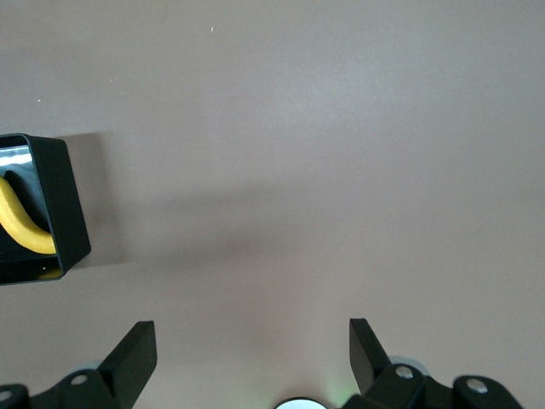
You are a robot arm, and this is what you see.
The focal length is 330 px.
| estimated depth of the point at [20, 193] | 60.6 cm |
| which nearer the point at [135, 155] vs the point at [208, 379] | the point at [135, 155] |
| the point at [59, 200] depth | 55.4 cm |
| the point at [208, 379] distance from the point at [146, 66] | 63.0 cm |
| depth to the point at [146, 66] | 56.9 cm |
